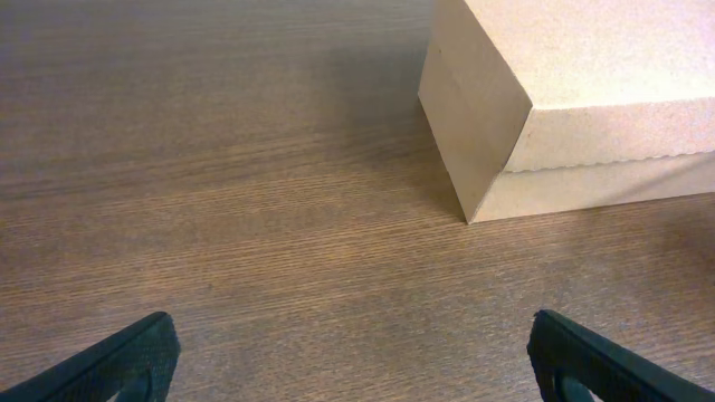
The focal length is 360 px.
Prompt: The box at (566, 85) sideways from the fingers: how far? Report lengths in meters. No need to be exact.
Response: That's 0.10 m to the right.

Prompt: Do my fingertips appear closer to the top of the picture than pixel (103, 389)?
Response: Yes.

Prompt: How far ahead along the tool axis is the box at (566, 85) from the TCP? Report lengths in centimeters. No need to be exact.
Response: Roughly 10 cm.

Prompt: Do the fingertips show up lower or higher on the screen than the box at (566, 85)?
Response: The fingertips are lower in the image.

